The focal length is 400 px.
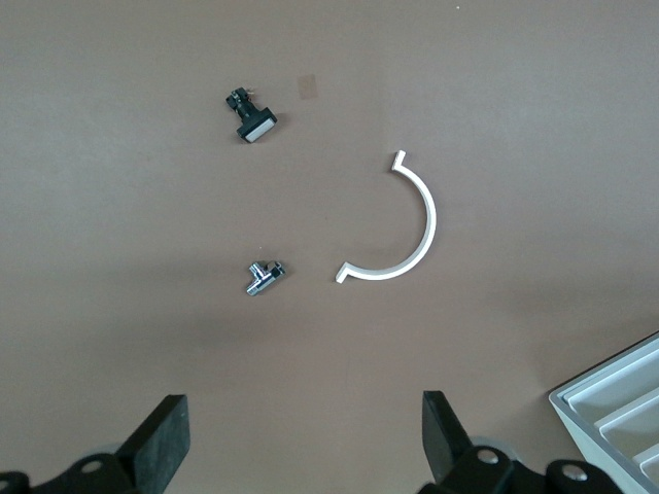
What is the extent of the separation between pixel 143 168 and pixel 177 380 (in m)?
0.31

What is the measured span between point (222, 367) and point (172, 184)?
0.27 m

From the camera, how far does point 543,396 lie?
594 mm

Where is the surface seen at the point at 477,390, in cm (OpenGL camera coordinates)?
(21.5, -20.8, -59.2)

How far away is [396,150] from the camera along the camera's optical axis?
53.3 cm

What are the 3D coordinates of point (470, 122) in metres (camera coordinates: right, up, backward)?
(0.182, 0.170, -0.526)

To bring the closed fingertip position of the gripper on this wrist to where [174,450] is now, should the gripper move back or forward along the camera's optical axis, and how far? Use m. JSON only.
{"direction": "back", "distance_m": 0.026}

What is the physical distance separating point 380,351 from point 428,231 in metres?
0.19

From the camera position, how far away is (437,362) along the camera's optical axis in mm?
585

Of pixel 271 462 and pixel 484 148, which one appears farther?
pixel 271 462

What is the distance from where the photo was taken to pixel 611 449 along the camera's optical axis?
46.4 cm

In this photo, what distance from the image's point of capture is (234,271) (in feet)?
1.84

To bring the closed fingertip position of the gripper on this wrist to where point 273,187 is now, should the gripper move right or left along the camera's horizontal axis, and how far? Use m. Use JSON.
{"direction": "left", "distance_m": 0.070}

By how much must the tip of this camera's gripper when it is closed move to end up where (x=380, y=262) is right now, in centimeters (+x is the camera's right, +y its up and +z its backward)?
(7.7, 4.6, -39.5)

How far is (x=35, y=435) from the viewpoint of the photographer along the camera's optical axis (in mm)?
606

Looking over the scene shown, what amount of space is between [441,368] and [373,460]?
0.593ft

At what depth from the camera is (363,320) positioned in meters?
0.57

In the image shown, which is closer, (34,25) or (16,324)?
(34,25)

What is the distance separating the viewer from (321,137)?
0.53 m

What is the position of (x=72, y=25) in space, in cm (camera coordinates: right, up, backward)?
(-33.3, 29.0, -50.7)

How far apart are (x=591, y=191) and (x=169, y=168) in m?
0.58

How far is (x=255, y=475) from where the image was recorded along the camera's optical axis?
618mm

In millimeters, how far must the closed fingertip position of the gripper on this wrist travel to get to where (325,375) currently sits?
441

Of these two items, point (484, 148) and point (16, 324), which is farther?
point (16, 324)

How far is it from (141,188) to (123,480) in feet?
1.68
